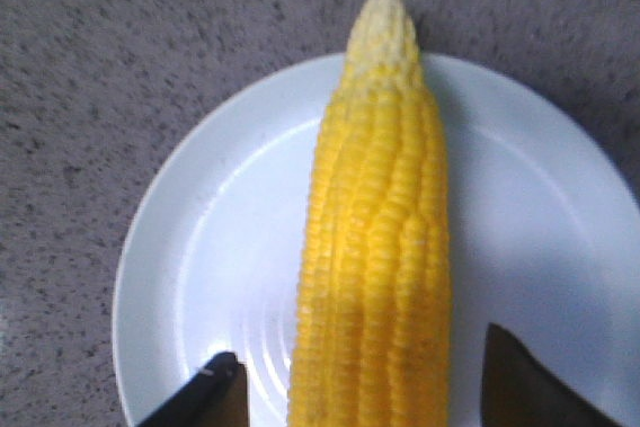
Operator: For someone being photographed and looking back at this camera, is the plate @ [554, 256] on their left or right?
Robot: Left
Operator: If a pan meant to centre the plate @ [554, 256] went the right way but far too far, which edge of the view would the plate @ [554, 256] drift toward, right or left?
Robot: Left
